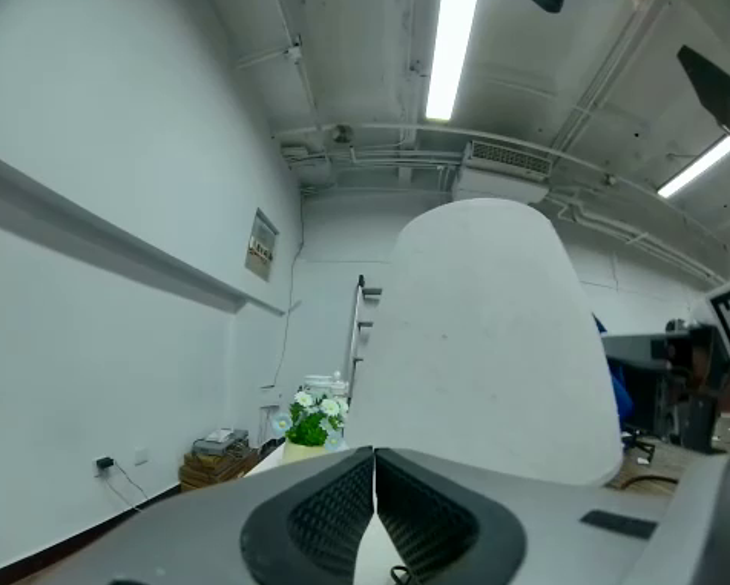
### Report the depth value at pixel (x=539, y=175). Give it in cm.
199

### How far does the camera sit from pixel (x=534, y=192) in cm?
215

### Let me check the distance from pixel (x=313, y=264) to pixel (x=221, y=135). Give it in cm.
161

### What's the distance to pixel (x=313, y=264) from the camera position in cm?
271

